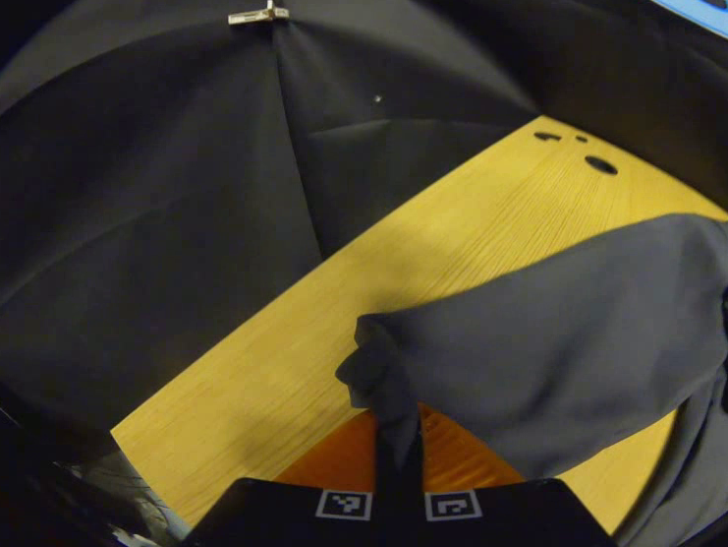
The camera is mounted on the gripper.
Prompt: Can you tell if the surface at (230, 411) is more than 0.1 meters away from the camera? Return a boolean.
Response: True

